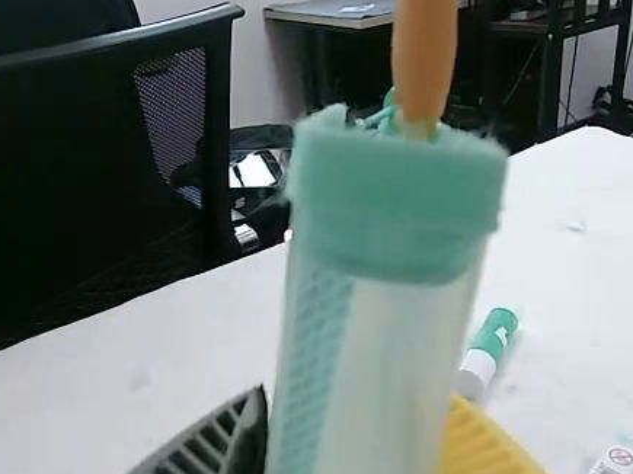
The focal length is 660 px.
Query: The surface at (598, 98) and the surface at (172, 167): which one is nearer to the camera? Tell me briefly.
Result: The surface at (172, 167), it seems.
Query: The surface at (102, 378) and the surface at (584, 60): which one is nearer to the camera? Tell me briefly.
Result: The surface at (102, 378), it seems.
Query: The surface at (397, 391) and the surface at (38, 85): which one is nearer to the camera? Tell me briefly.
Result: The surface at (397, 391), it seems.
